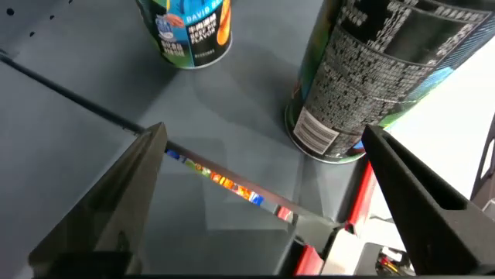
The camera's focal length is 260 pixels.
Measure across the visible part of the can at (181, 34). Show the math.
Actual size ≈ 6.0 cm
Edge pixels: (151, 34), (230, 34)
Size in pixels = 230 − 151 = 79 px
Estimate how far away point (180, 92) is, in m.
0.204
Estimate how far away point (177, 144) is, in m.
0.186
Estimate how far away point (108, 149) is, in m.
0.184
